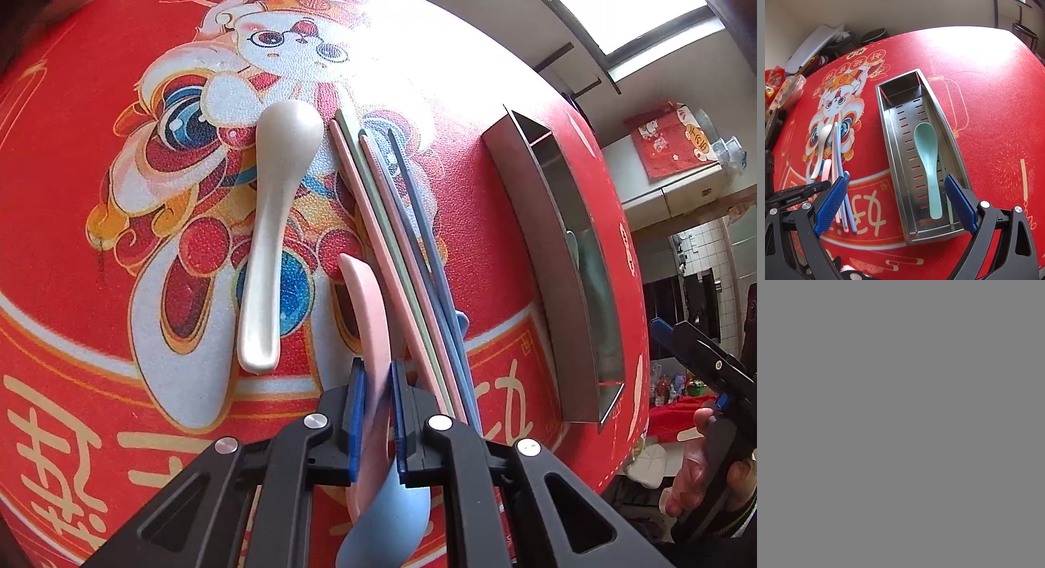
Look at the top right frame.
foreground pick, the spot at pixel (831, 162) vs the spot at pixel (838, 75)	the spot at pixel (831, 162)
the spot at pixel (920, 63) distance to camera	30.7cm
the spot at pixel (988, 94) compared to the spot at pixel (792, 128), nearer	the spot at pixel (988, 94)
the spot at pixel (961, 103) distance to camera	23.1cm
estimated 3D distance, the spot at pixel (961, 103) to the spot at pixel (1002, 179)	15.4cm
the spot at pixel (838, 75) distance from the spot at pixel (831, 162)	33.2cm
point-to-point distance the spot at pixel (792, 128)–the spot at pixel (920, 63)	51.5cm
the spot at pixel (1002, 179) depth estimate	16.2cm
